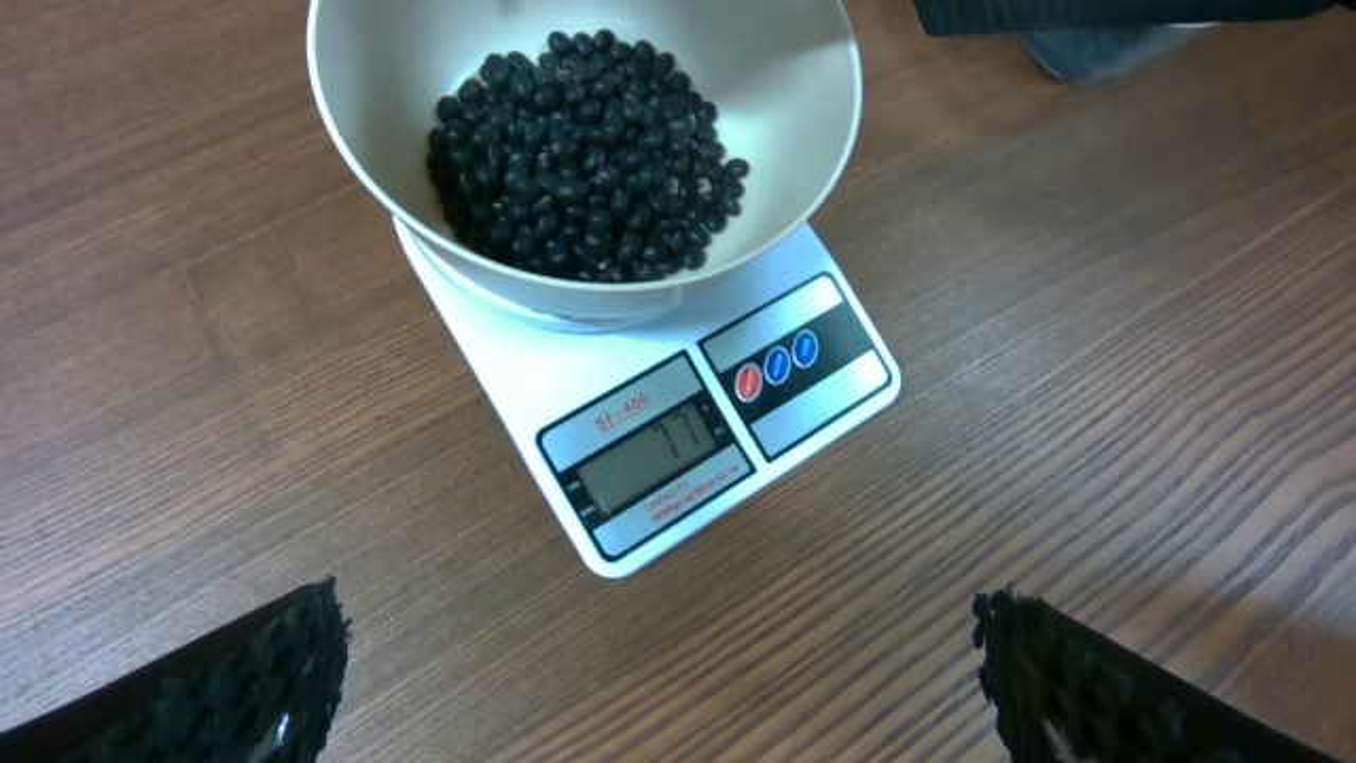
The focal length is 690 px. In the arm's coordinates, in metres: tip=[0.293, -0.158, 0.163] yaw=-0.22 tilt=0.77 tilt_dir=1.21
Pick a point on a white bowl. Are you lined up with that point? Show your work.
White bowl: pixel (765, 51)
Going straight down, the gripper lands at: (615, 608)
Gap right in the picture ~ 0.046 m
Gap up in the picture ~ 0.202 m
Picture right, in the arm's axes = (cos(yaw), sin(yaw)) = (cos(-0.22), sin(-0.22)) = (0.976, -0.218)
Picture up, in the arm's axes = (-sin(yaw), cos(yaw)) = (0.218, 0.976)
Move = gap right * picture right + gap up * picture up = 0.046 * (0.976, -0.218) + 0.202 * (0.218, 0.976) = (0.089, 0.187) m
Target = tip + move = (0.293, -0.158) + (0.089, 0.187) = (0.382, 0.029) m
Length of the move = sqrt(0.089**2 + 0.187**2) = 0.207 m
Lined up (within 0.02 m)? 0.207 >= 0.02, so no
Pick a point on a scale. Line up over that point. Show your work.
Scale: pixel (666, 412)
Going straight down, the gripper lands at: (615, 608)
Gap right in the picture ~ 0.015 m
Gap up in the picture ~ 0.073 m
Picture right, in the arm's axes = (cos(yaw), sin(yaw)) = (cos(-0.22), sin(-0.22)) = (0.976, -0.218)
Picture up, in the arm's axes = (-sin(yaw), cos(yaw)) = (0.218, 0.976)
Move = gap right * picture right + gap up * picture up = 0.015 * (0.976, -0.218) + 0.073 * (0.218, 0.976) = (0.031, 0.068) m
Target = tip + move = (0.293, -0.158) + (0.031, 0.068) = (0.324, -0.090) m
Length of the move = sqrt(0.031**2 + 0.068**2) = 0.075 m
Already lined up (within 0.02 m)? 0.075 >= 0.02, so no
